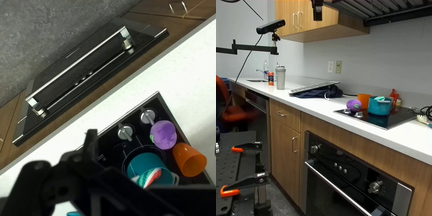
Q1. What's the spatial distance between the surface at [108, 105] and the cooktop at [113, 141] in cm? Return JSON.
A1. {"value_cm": 10.6}

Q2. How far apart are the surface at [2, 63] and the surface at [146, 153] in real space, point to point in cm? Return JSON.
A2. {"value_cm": 105.8}

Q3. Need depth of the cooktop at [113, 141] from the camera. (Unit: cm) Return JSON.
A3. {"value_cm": 59.6}

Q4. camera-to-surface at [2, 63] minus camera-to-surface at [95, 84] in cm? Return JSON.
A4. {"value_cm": 62.9}

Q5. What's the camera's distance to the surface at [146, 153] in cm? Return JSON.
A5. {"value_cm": 60.8}

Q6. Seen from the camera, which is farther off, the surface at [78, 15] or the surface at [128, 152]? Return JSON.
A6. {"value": "surface at [78, 15]"}

